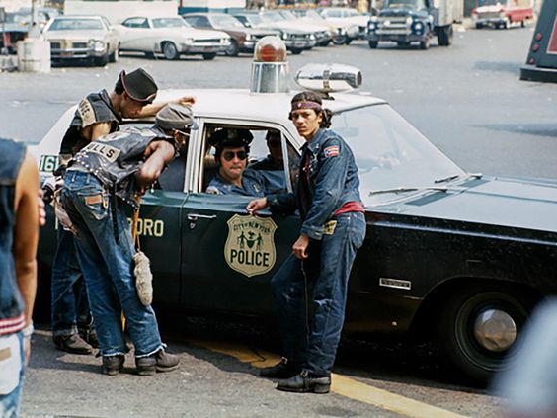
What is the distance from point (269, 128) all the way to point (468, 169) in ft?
26.0

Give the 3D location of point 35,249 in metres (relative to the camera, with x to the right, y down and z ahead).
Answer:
(-0.74, 0.12, 3.49)

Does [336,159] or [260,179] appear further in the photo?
[260,179]

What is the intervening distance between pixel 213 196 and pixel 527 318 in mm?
1865

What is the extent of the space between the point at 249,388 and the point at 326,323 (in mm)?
541

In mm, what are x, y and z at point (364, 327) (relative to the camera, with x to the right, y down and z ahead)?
(456, 626, 6106)

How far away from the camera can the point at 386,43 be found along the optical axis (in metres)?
47.1

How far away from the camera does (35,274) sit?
11.6 feet

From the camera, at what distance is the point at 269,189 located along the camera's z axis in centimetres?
689

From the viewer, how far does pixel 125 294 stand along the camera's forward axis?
19.9 ft

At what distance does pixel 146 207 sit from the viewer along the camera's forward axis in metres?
6.45

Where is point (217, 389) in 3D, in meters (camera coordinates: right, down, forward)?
(-0.31, 0.93, 5.93)

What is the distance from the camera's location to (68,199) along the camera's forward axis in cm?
599

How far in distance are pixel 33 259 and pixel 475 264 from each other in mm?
2827

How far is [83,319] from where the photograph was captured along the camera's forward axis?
6780 millimetres

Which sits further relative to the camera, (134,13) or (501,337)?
(134,13)

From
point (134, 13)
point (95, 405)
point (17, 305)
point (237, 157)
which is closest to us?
point (17, 305)

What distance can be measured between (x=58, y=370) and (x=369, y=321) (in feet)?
5.62

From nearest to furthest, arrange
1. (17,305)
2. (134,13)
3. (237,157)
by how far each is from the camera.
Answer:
(17,305), (237,157), (134,13)

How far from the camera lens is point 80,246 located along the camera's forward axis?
6179mm

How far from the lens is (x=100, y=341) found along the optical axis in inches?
243

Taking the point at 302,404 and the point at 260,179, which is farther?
the point at 260,179

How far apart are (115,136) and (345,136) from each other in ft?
4.41
